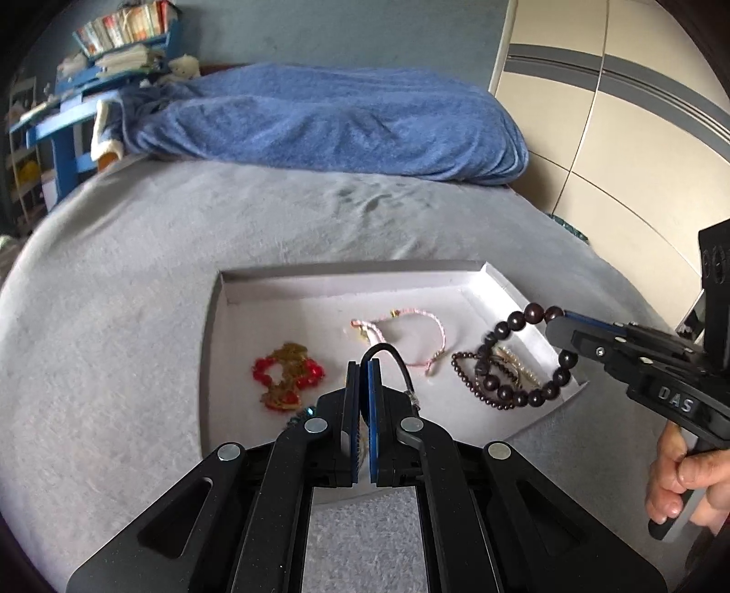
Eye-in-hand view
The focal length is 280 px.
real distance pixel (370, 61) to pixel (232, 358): 163.3 cm
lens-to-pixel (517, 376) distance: 22.6 cm
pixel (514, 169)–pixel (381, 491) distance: 95.5 cm
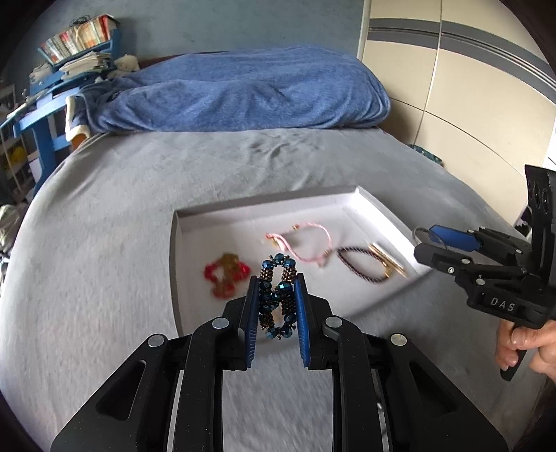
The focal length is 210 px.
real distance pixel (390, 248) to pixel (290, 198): 16.5 cm
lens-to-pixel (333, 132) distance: 75.0 cm
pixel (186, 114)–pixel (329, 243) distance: 68.6 cm
